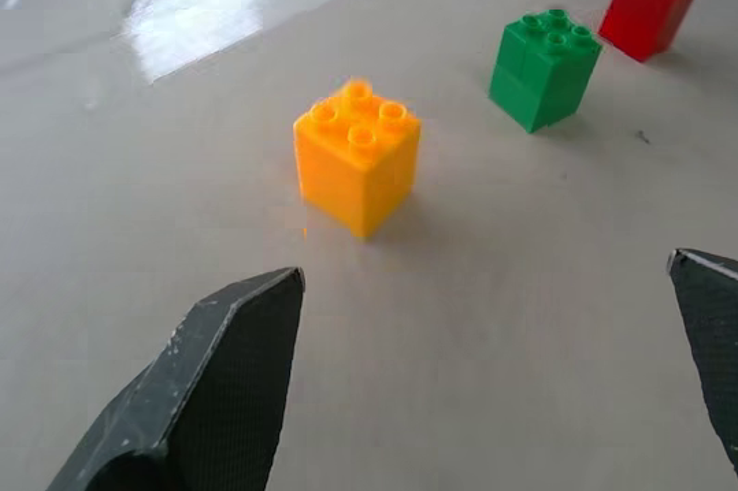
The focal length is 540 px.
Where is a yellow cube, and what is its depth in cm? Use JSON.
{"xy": [356, 155], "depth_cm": 17.6}
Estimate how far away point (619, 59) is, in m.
0.289
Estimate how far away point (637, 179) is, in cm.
23.4
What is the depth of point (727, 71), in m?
0.292
